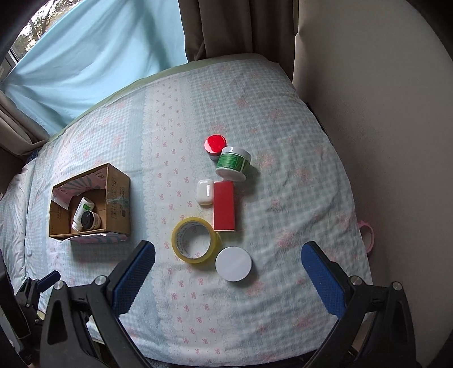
Is the cardboard box at (119, 195) most distant from the left or right edge of the photo? Format: JSON Answer: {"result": "right"}
If the goal is to get the dark-lidded jar at (89, 221) farther from the photo's vertical midline, should I tap its left or right side? Format: JSON Answer: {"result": "right"}
In the horizontal range covered by the white-lidded jar at (233, 263) and the dark-lidded jar at (89, 221), is the dark-lidded jar at (89, 221) at the right or left end? Format: JSON Answer: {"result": "left"}
